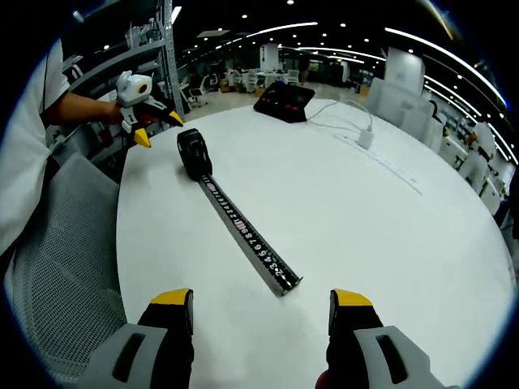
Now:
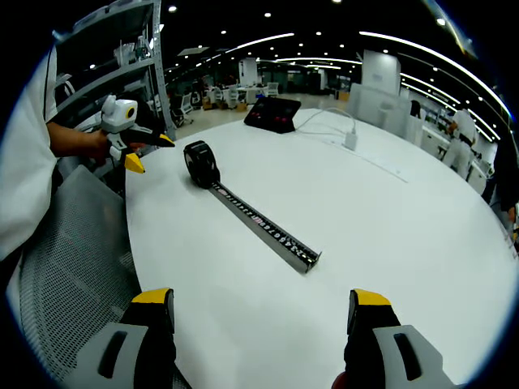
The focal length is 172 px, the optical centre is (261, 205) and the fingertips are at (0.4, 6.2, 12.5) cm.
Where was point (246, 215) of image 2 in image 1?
[229, 218]
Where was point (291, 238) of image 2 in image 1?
[272, 253]
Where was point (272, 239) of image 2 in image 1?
[251, 251]
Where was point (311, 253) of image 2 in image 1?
[292, 275]
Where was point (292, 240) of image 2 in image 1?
[273, 255]
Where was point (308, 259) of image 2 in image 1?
[287, 282]
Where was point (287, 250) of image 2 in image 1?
[265, 267]
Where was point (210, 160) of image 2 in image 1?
[201, 150]
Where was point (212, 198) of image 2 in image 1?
[199, 192]
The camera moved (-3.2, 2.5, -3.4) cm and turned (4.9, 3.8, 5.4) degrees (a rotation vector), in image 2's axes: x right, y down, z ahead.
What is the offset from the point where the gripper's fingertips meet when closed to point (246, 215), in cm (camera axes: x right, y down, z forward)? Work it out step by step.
Match in image 1: (229, 218)
Lens distortion: small
Without the rotation = (229, 218) rotated by (-4.9, -3.8, -5.4) degrees = (219, 237)
Disparity in x = 219 − 246 = -27 px
Pixels from centre = 219 − 261 = -42 px
Depth = (focal length × move right − pixels from centre × move ahead) / disparity = (172 × (-3.2) − (-42) × (-3.4)) / (-27) = (-550.4 − 142.8) / (-27) = -693.2 / (-27) = 25.7 cm
Right of the camera ≈ -2.4 cm
Down from the camera ≈ 1.5 cm
From the fingertips = (right, down, depth) − fingertips = (-2.4, 1.5, 25.7) − (0.4, 6.2, 12.5) = (-2.8, -4.7, 13.2) cm
Would the fingertips close on that exact spot? no
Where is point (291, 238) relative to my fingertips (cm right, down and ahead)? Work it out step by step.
Match in image 1: (272, 253)
Lens distortion: small
Without the rotation = (272, 253) rotated by (-4.9, -3.8, -5.4) degrees = (266, 268)
Disparity in y = 268 − 238 = 30 px
Pixels from centre = 268 − 205 = 63 px
Depth = (focal length × move down − pixels from centre × move ahead) / disparity = (172 × 2.5 − 63 × (-3.4)) / 30 = (430 − (-214.2)) / 30 = 644.2 / 30 = 21.5 cm
Right of the camera = (x − centre x) × depth / focal length = (291 − 261) × 21.5 / 172 = 3.8 cm
Down from the camera = (y − centre y) × depth / focal length = (238 − 205) × 21.5 / 172 = 4.1 cm
From the fingertips = (right, down, depth) − fingertips = (3.8, 4.1, 21.5) − (0.4, 6.2, 12.5) = (3.4, -2.1, 9.0) cm
Would the fingertips close on that exact spot? no
